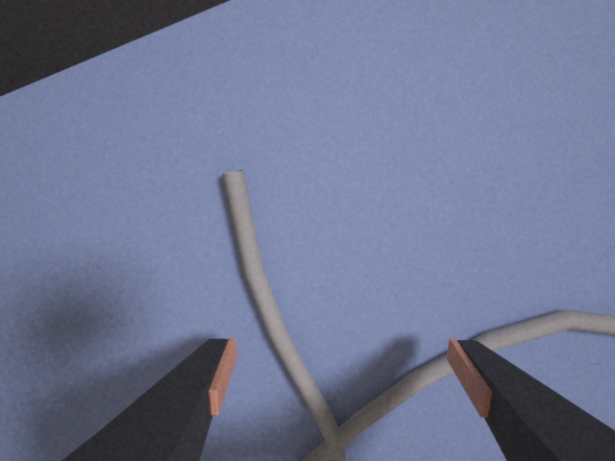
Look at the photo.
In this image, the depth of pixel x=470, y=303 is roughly 13.4 centimetres.
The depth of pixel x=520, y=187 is 12.2 centimetres.
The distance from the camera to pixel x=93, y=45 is 11.3 centimetres.
